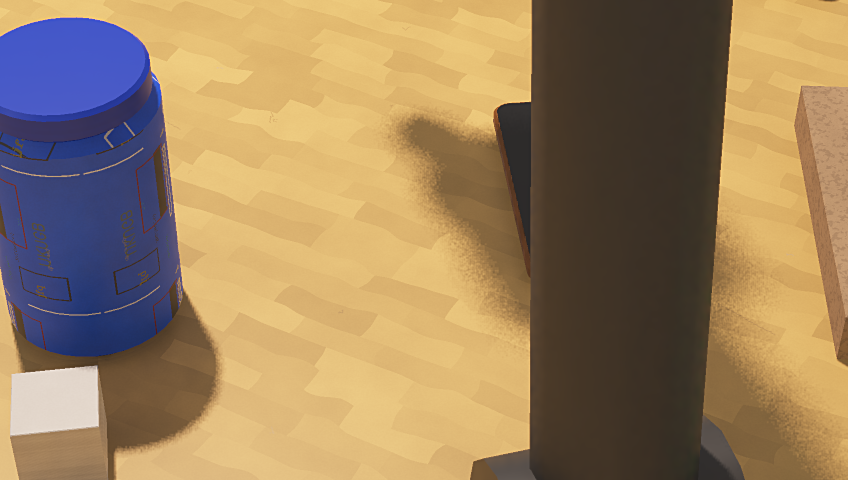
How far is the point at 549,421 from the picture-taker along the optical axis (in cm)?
58.1

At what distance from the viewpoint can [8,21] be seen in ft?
3.553

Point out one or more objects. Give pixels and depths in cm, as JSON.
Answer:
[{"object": "block", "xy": [59, 425], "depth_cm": 77.8}]

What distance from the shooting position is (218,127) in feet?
3.295

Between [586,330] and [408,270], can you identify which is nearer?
[586,330]

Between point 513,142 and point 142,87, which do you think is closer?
point 142,87

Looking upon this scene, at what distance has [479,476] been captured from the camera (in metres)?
0.633

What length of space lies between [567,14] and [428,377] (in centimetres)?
38.4

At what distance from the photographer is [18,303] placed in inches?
33.46

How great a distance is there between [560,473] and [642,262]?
9.3cm

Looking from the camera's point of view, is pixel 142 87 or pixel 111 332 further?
pixel 111 332

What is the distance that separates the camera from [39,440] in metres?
0.777

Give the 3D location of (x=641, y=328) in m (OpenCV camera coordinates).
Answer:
(0.067, 0.027, 0.547)

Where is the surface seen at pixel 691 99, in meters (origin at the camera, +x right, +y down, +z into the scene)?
(0.077, -0.040, 0.507)

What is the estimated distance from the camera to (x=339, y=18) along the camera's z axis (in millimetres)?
1088

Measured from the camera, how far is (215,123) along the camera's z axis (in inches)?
39.65

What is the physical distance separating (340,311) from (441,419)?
0.293ft

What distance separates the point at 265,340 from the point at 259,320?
0.049ft
